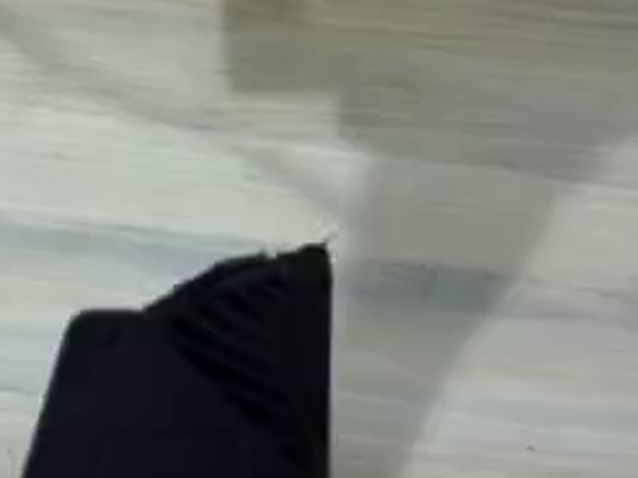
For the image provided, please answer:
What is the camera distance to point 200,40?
35.0 centimetres

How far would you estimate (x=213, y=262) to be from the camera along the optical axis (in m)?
0.393

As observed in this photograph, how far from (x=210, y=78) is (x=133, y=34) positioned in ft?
0.108

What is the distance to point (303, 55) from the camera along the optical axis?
352 millimetres

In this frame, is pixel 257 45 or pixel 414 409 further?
pixel 414 409

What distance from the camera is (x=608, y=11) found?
342mm

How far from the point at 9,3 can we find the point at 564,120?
0.214 metres

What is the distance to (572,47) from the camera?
0.348 meters

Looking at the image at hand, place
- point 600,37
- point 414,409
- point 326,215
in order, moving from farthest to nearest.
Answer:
point 414,409 → point 326,215 → point 600,37

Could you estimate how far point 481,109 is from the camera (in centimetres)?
36.0

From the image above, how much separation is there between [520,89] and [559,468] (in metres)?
0.188

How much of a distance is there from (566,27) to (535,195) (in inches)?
2.71

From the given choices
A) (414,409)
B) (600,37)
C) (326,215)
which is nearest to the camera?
(600,37)

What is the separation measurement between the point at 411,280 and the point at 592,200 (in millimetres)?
81

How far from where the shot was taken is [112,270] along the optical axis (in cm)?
39.6

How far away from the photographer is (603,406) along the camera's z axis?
0.425 m

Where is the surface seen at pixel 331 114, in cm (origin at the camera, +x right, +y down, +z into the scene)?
(0.5, -4.8, 36.3)

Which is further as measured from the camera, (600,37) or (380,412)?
(380,412)

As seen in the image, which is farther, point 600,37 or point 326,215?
point 326,215

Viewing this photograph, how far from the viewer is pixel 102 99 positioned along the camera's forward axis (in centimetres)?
36.1

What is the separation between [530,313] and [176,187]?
0.159 metres

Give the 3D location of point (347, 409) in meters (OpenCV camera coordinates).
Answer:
(0.013, 0.077, 0.427)

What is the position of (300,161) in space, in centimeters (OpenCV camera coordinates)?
(-0.7, -3.1, 37.1)
